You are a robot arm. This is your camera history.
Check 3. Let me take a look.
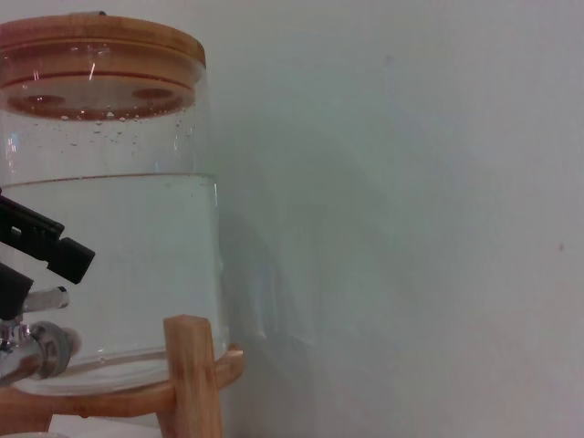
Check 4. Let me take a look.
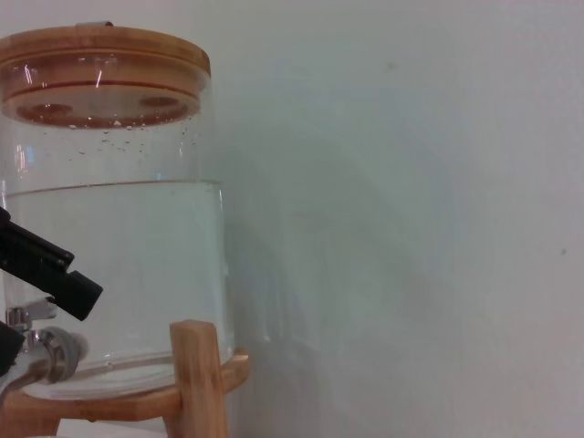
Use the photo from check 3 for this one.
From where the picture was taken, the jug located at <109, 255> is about thirty-four centimetres away.
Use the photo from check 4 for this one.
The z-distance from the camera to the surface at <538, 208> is thirty-nine centimetres.
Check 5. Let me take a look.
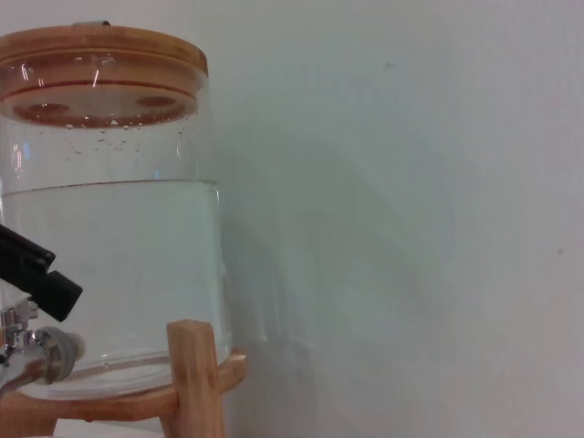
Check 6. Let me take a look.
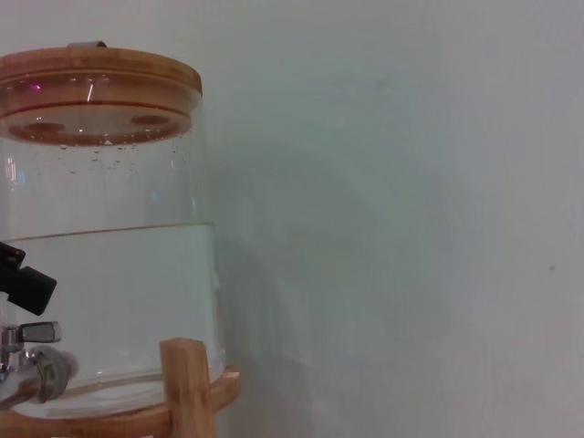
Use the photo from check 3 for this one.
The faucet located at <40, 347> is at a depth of thirty-two centimetres.
